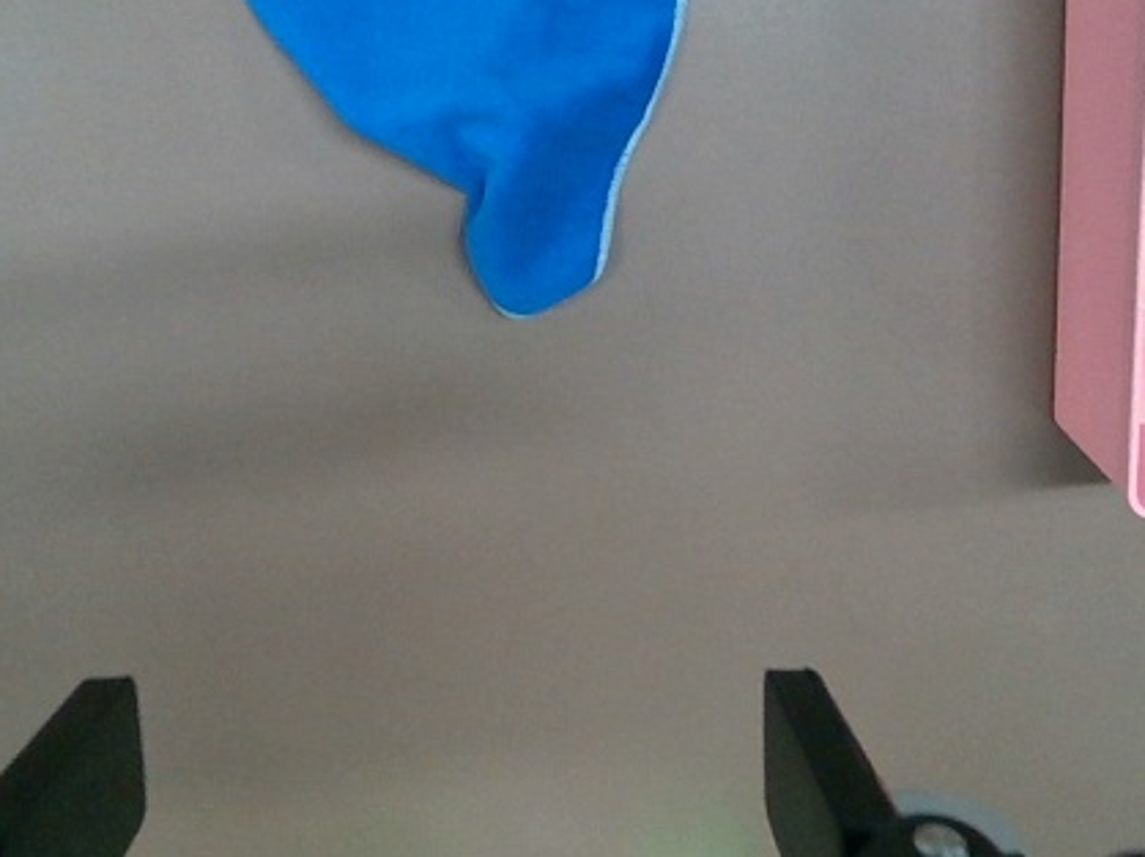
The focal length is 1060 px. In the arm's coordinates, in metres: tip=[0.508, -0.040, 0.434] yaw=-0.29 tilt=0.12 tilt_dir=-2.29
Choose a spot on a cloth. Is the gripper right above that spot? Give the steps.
Cloth: at (467, 83)
Where the gripper would land: (538, 235)
Error right in the picture ≈ -0.038 m
Error up in the picture ≈ 0.083 m
Picture right, in the arm's axes = (cos(yaw), sin(yaw)) = (cos(-0.29), sin(-0.29)) = (0.958, -0.286)
Picture up, in the arm's axes = (-sin(yaw), cos(yaw)) = (0.286, 0.958)
Move = error right * picture right + error up * picture up = -0.038 * (0.958, -0.286) + 0.083 * (0.286, 0.958) = (-0.013, 0.090) m
New position = tip + move = (0.508, -0.040) + (-0.013, 0.090) = (0.495, 0.050) m
Length of the move = sqrt((-0.013)^2 + 0.090^2) = 0.091 m
Lined up (within 0.02 m)? 0.091 >= 0.02, so no
